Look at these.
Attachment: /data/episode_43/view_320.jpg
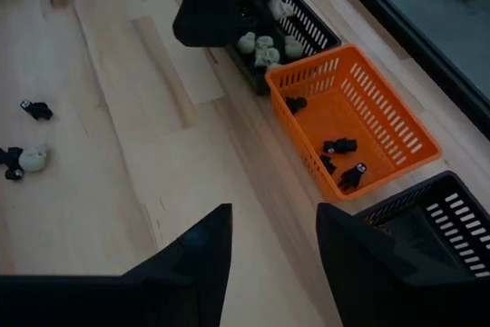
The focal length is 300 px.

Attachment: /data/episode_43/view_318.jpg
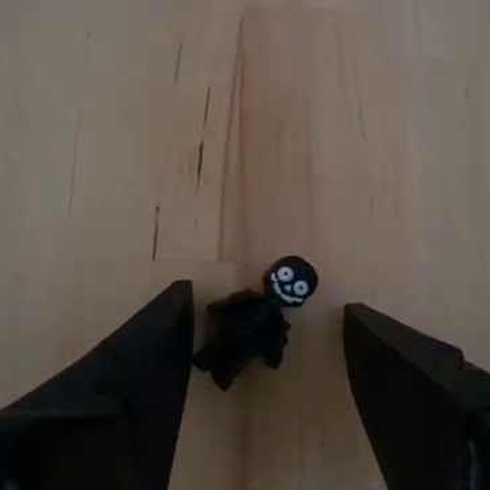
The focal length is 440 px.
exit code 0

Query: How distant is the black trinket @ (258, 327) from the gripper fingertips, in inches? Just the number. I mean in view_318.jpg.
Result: 0.6
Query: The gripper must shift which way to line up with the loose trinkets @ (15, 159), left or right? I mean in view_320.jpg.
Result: left
